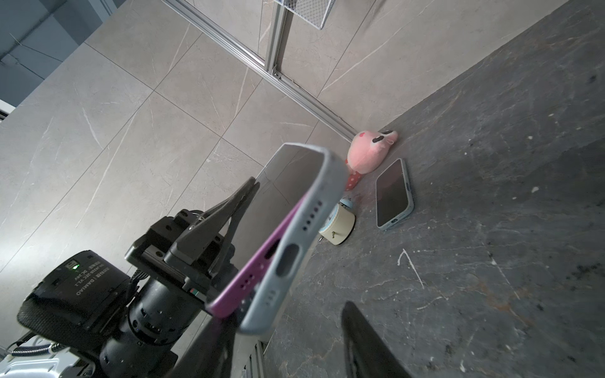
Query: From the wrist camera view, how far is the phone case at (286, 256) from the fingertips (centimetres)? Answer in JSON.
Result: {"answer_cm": 4.1}
